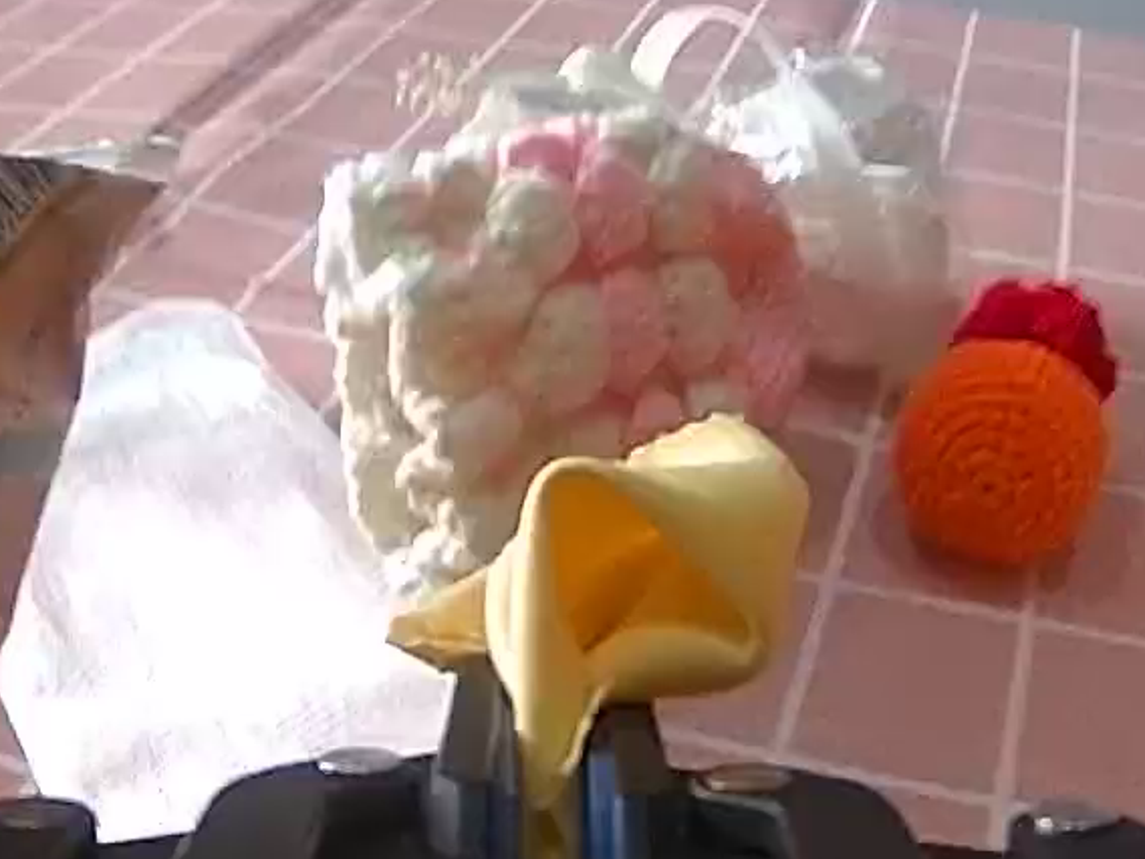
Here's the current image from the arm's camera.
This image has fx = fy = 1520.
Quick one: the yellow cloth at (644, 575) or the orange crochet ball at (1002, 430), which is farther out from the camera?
orange crochet ball
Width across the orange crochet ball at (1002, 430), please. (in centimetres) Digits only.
3.9
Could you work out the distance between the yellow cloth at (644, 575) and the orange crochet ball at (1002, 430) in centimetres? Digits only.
16.4
